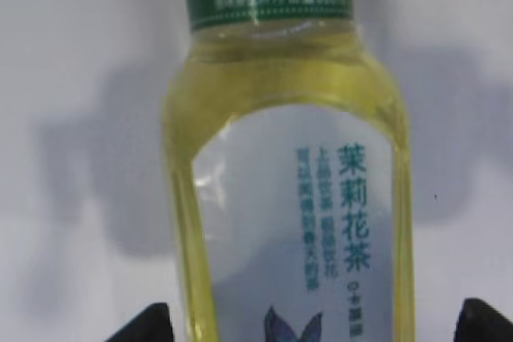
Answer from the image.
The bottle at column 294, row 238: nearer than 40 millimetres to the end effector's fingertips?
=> Yes
